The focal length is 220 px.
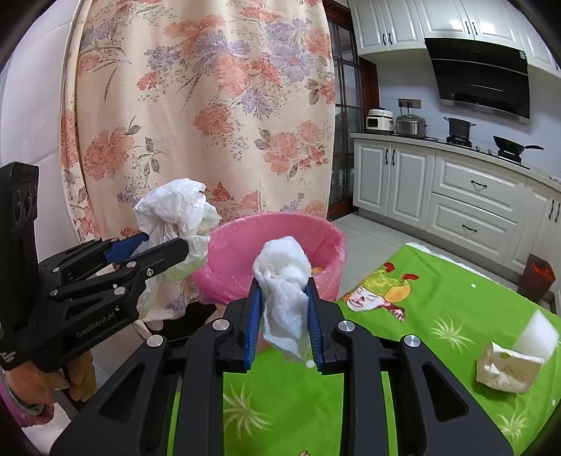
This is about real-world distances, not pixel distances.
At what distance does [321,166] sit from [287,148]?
0.429 feet

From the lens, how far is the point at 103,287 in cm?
8.9

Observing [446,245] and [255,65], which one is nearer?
[255,65]

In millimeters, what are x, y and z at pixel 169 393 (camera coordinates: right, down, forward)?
(-39, 56, 52)

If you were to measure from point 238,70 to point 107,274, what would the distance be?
46.5cm

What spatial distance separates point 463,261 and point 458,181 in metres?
0.59

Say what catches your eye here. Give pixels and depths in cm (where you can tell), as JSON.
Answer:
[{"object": "floral curtain", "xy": [210, 105], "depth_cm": 35.7}, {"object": "white tissue pack", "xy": [507, 368]}]

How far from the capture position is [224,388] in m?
0.19

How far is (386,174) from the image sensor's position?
1585 mm

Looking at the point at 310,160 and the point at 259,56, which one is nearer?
the point at 259,56

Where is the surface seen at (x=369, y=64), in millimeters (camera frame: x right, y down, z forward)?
(927, -1763, 1623)

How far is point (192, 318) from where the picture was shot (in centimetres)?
48.7

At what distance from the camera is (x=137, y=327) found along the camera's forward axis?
0.37 meters

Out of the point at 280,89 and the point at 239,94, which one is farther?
the point at 280,89

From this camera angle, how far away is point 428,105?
1.41m

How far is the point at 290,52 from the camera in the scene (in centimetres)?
41.6

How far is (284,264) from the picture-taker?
117 mm

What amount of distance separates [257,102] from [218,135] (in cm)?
13.7
